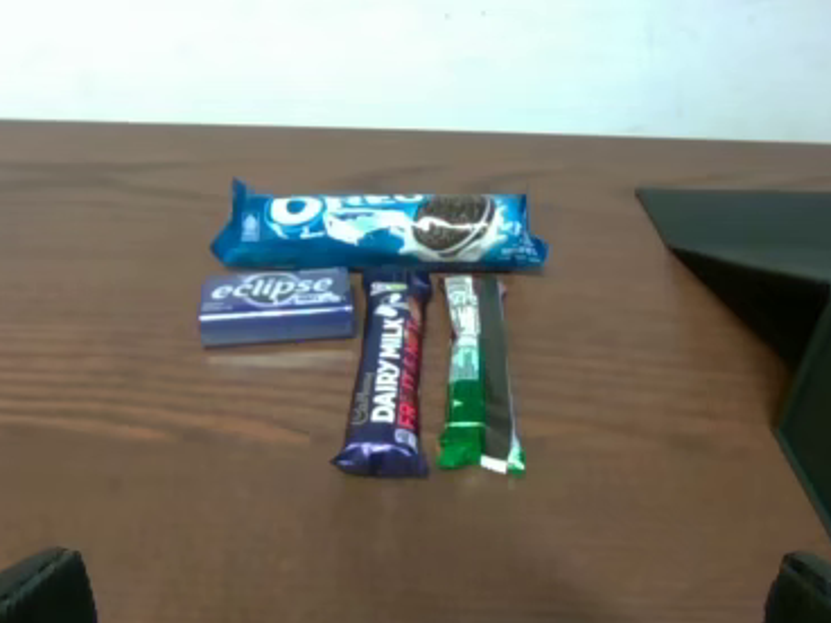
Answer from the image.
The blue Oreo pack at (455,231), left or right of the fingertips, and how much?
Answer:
Right 0.017 meters.
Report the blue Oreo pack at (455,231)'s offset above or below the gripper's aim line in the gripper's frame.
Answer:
Down 0.058 meters.
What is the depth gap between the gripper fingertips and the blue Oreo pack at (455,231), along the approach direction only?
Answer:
About 0.321 meters.
